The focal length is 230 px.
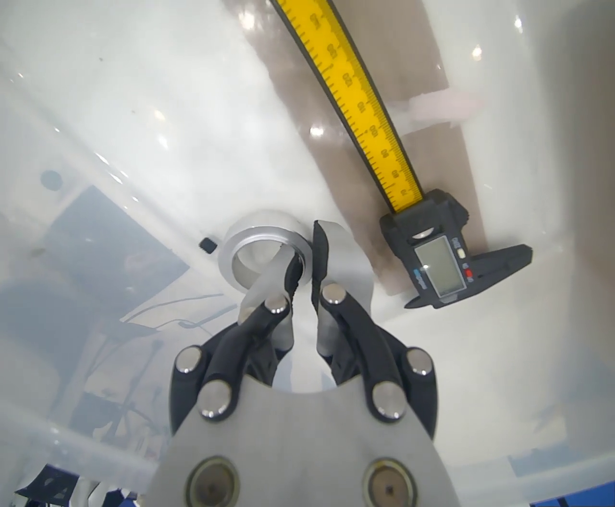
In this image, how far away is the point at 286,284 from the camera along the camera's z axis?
0.326ft

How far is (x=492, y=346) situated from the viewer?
17.9 cm

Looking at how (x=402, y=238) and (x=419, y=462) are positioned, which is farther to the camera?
(x=402, y=238)

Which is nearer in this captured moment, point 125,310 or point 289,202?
point 289,202

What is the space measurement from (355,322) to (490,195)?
91 millimetres

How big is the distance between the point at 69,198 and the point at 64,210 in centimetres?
1.0

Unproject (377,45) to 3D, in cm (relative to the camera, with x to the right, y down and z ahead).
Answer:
(2.5, -6.9, 7.6)

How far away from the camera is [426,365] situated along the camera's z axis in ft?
0.219

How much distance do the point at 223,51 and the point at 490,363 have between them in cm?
28.5

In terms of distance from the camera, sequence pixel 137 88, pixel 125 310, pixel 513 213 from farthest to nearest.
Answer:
pixel 125 310, pixel 513 213, pixel 137 88

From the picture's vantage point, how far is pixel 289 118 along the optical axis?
3.57 inches

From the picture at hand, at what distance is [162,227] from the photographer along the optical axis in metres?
0.122

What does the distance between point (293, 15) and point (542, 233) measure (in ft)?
0.508

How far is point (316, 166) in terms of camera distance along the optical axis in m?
0.102

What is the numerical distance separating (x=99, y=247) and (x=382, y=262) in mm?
167

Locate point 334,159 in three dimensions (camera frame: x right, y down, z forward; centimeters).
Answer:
(1.2, -3.7, 9.9)

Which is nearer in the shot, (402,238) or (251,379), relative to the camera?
(251,379)

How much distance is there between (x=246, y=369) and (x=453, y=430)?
1.248 feet

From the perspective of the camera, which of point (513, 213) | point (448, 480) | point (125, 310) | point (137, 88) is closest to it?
point (448, 480)

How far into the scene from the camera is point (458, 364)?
194mm

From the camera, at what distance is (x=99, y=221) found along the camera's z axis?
0.396ft

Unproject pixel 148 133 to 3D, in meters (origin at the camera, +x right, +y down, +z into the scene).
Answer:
(-0.068, -0.048, 0.095)

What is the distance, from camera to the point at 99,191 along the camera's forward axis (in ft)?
0.363
